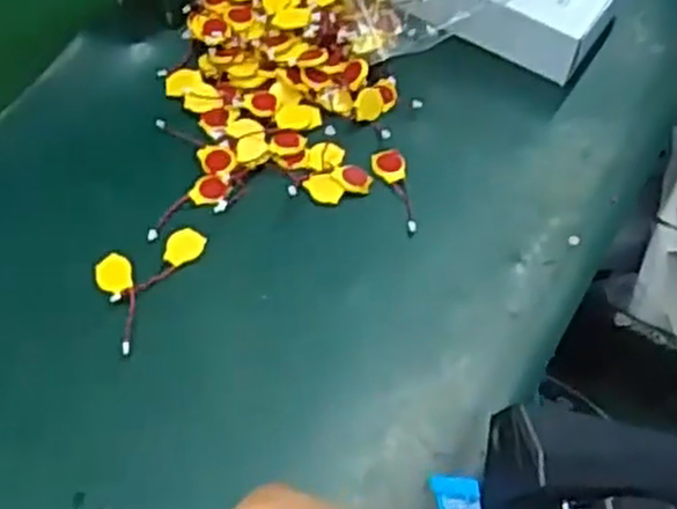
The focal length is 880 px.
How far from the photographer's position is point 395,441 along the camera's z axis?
1.448ft

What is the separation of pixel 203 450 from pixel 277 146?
18.9 centimetres

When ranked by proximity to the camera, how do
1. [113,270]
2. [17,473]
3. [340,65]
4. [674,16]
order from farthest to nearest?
[674,16] → [340,65] → [113,270] → [17,473]

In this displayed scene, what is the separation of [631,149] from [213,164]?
257 mm

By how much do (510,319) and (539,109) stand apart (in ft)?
0.576

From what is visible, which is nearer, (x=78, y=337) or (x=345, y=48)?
(x=78, y=337)

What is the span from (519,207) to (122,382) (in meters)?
0.251

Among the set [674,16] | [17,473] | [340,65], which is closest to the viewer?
[17,473]

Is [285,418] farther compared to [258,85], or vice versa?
[258,85]

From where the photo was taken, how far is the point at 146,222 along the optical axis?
0.501m

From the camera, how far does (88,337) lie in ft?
1.519

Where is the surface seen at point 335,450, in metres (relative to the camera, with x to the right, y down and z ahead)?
(-0.002, 0.100, 0.444)

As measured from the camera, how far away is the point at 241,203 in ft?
1.679

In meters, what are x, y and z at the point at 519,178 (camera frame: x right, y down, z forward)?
(0.112, -0.047, 0.544)

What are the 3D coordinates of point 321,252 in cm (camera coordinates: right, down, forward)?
(-1.0, -0.1, 50.3)

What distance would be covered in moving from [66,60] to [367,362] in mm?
282

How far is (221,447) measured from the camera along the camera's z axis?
0.447 metres

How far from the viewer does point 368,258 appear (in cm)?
50.4

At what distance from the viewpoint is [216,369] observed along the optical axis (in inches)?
18.39

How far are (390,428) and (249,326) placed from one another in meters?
0.097

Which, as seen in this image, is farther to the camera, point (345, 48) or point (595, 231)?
point (345, 48)

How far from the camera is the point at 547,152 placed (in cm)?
55.3

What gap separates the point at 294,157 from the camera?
0.530m
